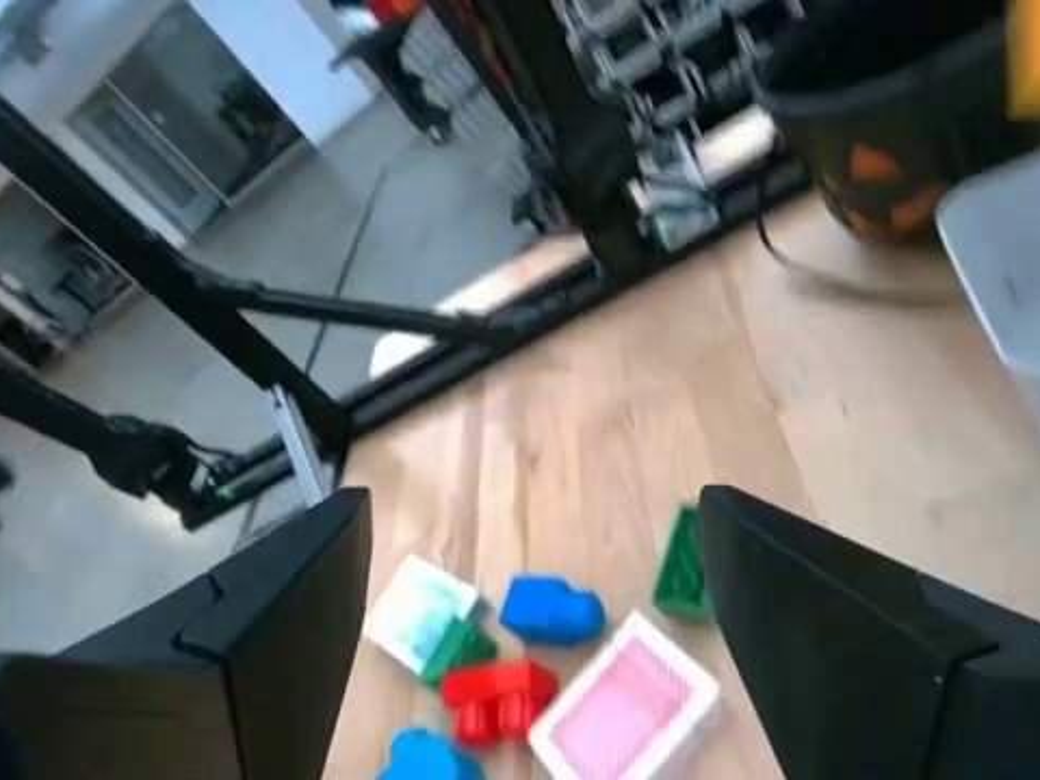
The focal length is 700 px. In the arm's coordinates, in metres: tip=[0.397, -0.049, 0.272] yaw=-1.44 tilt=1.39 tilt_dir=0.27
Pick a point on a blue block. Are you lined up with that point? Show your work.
Blue block: at (551, 614)
Where the gripper would land if lowered vertically: below the image
Gap right in the image: about -0.118 m
Gap up in the image: about 0.188 m
Image right, in the arm's axes = (cos(yaw), sin(yaw)) = (cos(-1.44), sin(-1.44)) = (0.130, -0.991)
Image up, in the arm's axes = (-sin(yaw), cos(yaw)) = (0.991, 0.130)
Move = gap right * image right + gap up * image up = -0.118 * (0.130, -0.991) + 0.188 * (0.991, 0.130) = (0.171, 0.141) m
Target = tip + move = (0.397, -0.049) + (0.171, 0.141) = (0.568, 0.092) m
Distance to move = sqrt(0.171^2 + 0.141^2) = 0.222 m
Lined up (within 0.02 m)? 0.222 >= 0.02, so no
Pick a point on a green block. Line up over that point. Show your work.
Green block: at (681, 586)
Where the gripper would land if lowered vertically: below the image
Gap right in the image: about -0.042 m
Gap up in the image: about 0.176 m
Image right, in the arm's axes = (cos(yaw), sin(yaw)) = (cos(-1.44), sin(-1.44)) = (0.130, -0.991)
Image up, in the arm's axes = (-sin(yaw), cos(yaw)) = (0.991, 0.130)
Move = gap right * image right + gap up * image up = -0.042 * (0.130, -0.991) + 0.176 * (0.991, 0.130) = (0.169, 0.065) m
Target = tip + move = (0.397, -0.049) + (0.169, 0.065) = (0.566, 0.016) m
Distance to move = sqrt(0.169^2 + 0.065^2) = 0.181 m
Already lined up (within 0.02 m)? 0.181 >= 0.02, so no
